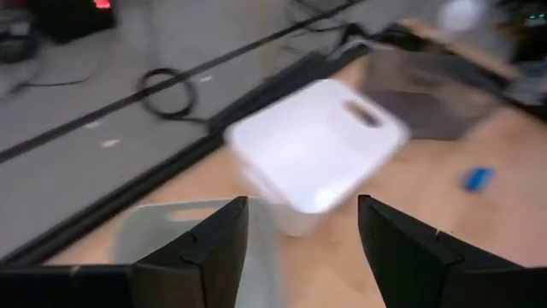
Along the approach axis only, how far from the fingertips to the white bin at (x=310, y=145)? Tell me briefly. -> About 29.8 centimeters.
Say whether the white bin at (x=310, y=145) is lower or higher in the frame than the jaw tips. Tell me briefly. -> In the frame, the white bin at (x=310, y=145) appears higher than the jaw tips.
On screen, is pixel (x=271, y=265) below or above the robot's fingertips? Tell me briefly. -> Pixel (x=271, y=265) appears below the robot's fingertips in the picture.
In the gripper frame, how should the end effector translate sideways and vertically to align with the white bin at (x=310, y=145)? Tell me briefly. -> Go 4.1 centimeters right and 7.1 centimeters down.
